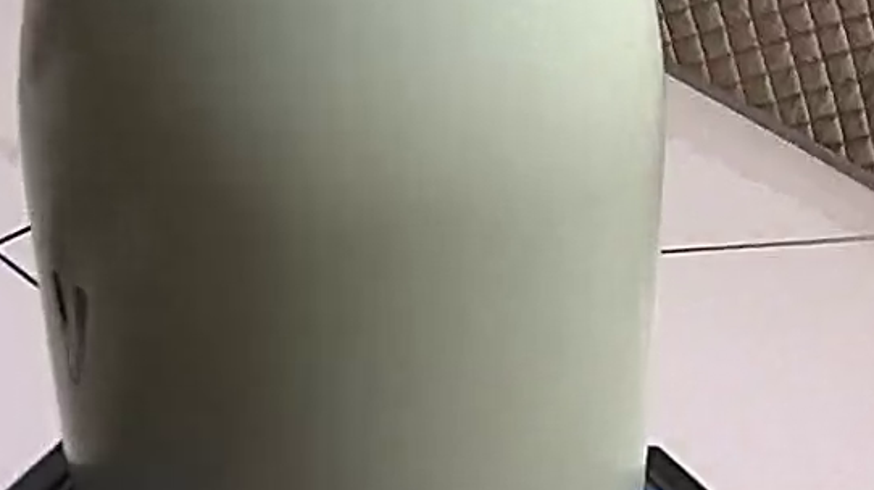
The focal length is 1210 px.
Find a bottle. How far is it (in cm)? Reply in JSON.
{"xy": [339, 33], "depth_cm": 8.1}
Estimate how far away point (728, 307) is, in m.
0.40
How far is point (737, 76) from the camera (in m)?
1.16
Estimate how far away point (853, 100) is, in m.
1.12
